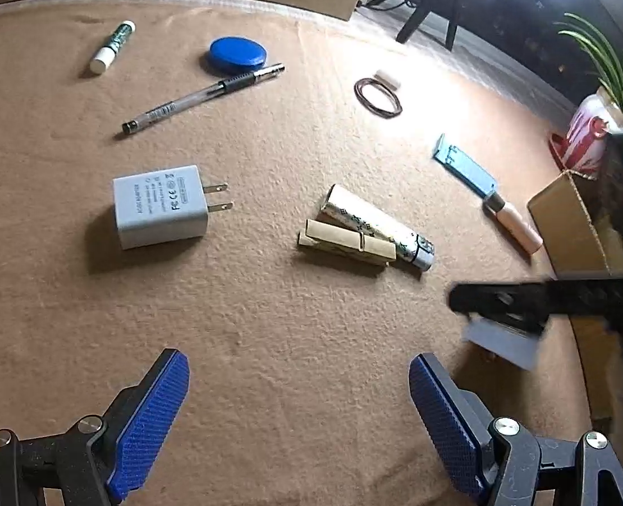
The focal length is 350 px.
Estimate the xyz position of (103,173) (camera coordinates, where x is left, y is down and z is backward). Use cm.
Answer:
(12.3, -4.8, -17.5)

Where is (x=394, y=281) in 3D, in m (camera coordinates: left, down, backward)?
(-0.052, 0.018, -0.214)

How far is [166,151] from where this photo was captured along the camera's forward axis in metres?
0.197

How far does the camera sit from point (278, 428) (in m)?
0.150

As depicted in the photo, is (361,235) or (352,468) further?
(361,235)

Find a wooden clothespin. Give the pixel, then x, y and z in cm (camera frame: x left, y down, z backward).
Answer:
(345, 241), at (-2.0, -0.7, -19.9)

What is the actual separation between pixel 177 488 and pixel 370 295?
0.489 feet

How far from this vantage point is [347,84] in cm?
29.8

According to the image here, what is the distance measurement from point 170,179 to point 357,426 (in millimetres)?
160

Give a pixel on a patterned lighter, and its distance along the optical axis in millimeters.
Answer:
(377, 228), 213 millimeters

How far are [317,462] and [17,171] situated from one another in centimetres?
24.2

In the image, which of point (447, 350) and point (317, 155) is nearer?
point (447, 350)

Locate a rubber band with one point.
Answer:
(377, 99)

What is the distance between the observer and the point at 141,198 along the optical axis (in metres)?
0.153

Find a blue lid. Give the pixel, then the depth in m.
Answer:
(237, 53), 0.248 m

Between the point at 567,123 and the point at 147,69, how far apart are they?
87.3 cm

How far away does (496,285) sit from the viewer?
17.0 centimetres

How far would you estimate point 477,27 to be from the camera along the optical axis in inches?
21.01

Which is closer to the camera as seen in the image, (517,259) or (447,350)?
(447,350)

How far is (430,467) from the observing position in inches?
6.47

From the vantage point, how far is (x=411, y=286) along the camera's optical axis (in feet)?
0.709

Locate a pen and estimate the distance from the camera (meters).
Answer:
[202, 99], 0.222 meters

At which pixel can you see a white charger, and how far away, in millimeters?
[160,205], 155 millimeters
